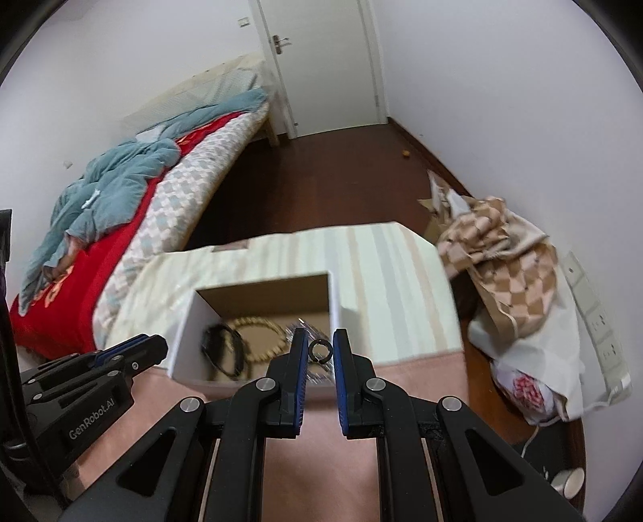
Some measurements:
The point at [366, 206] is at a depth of one hundred seventeen centimetres.
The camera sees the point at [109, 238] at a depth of fifty-two centimetres.
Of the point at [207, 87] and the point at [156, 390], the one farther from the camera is the point at [207, 87].
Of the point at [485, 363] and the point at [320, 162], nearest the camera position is the point at [485, 363].
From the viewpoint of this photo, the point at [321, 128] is two hundred three centimetres away.
